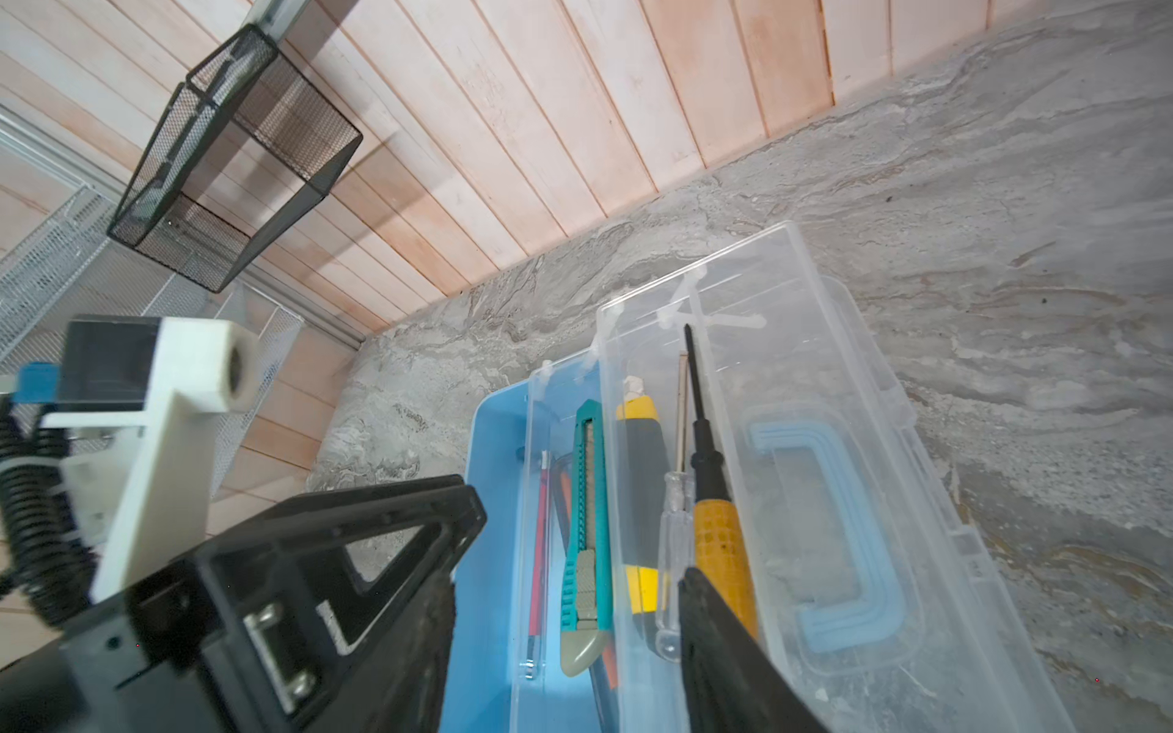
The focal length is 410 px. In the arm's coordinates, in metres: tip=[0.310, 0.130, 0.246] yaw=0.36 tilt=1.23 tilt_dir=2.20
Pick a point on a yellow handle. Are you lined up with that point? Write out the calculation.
Yellow handle: at (723, 561)
Going straight down, the gripper lands at: (785, 660)
Offset right in the image ≈ 0.011 m, after correcting for the viewing angle (in raw pixels, the point is left of the landing spot)
Offset up in the image ≈ 0.025 m
Image right, in the arm's axes = (cos(yaw), sin(yaw)) = (cos(0.36), sin(0.36)) = (0.936, 0.352)
Image up, in the arm's axes = (-sin(yaw), cos(yaw)) = (-0.352, 0.936)
Move = offset right × image right + offset up × image up = 0.011 × (0.936, 0.352) + 0.025 × (-0.352, 0.936) = (0.001, 0.027) m
Target = tip + move = (0.310, 0.130) + (0.001, 0.027) = (0.311, 0.157) m
Length of the move = √(0.001² + 0.027²) = 0.027 m
Lined up (within 0.02 m)? 0.027 ≥ 0.02, so no
